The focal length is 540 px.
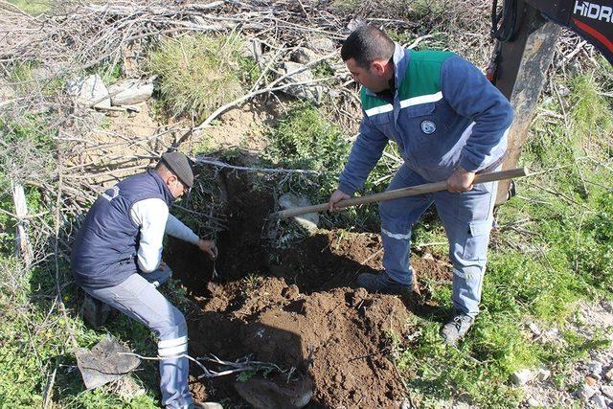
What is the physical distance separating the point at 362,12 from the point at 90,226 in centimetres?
442

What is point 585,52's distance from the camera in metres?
6.70

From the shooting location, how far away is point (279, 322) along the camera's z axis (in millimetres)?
3971

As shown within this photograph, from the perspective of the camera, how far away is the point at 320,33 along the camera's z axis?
20.5ft

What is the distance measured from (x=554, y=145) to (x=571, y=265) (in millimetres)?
1832

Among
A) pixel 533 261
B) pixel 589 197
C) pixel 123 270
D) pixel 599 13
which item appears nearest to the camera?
pixel 599 13

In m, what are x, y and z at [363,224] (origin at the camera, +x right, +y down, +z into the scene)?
(0.55, 0.19, 5.16)

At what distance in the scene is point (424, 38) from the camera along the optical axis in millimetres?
6375

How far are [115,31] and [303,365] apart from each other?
4.08 meters

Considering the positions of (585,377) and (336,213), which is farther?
(336,213)

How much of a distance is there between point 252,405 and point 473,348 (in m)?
1.67

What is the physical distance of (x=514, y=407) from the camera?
357cm

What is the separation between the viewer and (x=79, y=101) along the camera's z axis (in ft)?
16.5

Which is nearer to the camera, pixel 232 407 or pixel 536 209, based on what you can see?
pixel 232 407

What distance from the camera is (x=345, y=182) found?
4.07 m

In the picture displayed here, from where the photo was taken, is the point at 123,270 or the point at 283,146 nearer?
the point at 123,270

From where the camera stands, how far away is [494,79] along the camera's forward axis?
4.28 meters

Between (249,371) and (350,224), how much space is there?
1.87 m

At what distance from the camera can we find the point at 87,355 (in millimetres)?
3699

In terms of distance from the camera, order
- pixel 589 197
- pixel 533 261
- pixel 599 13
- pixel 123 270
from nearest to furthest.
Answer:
pixel 599 13 → pixel 123 270 → pixel 533 261 → pixel 589 197

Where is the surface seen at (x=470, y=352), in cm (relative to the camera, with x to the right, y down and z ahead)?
(121, 108, 394)

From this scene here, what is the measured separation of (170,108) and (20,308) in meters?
2.40

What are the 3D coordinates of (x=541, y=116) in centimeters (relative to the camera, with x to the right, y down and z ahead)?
(275, -103, 627)
